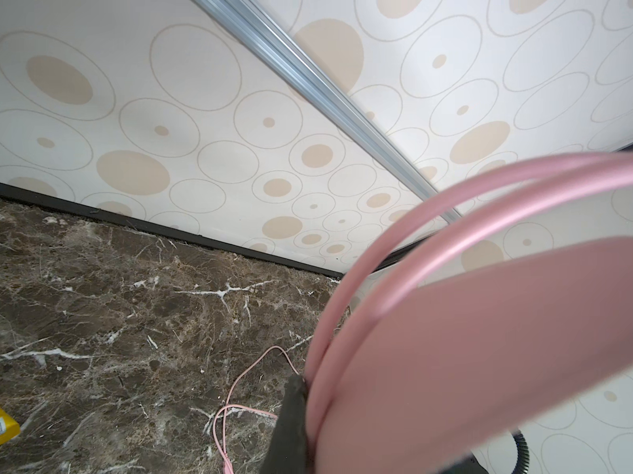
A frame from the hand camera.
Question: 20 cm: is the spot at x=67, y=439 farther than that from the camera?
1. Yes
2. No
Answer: 1

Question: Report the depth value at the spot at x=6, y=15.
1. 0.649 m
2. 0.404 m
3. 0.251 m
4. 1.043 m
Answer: 3

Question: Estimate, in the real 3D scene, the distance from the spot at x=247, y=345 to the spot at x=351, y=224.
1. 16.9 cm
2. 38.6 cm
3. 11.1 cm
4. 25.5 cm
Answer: 2

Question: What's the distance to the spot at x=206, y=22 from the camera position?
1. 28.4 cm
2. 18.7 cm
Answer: 1

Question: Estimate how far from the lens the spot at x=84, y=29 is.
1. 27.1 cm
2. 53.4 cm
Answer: 1

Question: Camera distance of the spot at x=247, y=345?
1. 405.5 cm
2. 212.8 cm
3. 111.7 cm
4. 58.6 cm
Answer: 4

